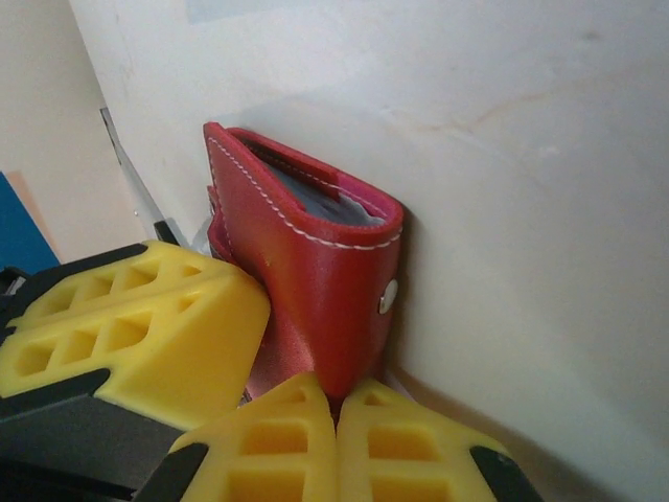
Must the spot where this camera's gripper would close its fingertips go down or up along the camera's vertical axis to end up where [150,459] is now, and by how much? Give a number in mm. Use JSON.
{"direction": "down", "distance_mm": 18}

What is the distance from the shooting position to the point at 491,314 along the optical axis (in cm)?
6.1

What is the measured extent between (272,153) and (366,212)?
0.036 meters

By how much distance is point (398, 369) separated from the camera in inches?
3.67

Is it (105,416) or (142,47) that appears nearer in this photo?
(105,416)

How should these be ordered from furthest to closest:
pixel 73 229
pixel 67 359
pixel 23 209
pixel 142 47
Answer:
pixel 73 229
pixel 23 209
pixel 142 47
pixel 67 359

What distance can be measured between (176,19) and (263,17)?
0.067m

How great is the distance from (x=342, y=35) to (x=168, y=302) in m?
0.068

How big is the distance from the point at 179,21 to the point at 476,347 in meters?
0.132

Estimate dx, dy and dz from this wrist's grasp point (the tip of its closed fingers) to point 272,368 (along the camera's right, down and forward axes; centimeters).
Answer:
(-1.8, -0.1, 1.9)

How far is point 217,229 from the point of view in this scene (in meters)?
0.130

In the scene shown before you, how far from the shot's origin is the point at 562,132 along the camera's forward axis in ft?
0.137

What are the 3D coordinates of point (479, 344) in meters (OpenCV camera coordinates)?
(0.024, 0.015, 0.066)

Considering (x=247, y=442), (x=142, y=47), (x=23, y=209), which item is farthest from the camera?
(x=23, y=209)

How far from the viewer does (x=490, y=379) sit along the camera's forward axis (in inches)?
2.62

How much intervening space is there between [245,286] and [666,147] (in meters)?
0.082

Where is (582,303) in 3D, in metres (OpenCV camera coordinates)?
(0.029, 0.006, 0.047)

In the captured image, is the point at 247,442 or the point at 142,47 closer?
the point at 247,442

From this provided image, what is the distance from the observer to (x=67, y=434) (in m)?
0.088

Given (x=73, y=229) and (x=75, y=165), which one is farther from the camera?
(x=73, y=229)

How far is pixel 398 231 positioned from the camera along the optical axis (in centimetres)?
6.7

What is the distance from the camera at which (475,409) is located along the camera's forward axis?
0.073 metres

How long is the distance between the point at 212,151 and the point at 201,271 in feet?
0.104

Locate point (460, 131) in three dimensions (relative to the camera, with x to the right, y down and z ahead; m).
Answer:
(0.017, -0.015, 0.053)

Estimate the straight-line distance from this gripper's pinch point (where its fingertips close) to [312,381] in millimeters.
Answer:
11

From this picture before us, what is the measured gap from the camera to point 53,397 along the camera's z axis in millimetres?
82

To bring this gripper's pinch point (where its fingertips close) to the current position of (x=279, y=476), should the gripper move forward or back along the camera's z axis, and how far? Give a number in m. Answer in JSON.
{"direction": "back", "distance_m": 0.036}
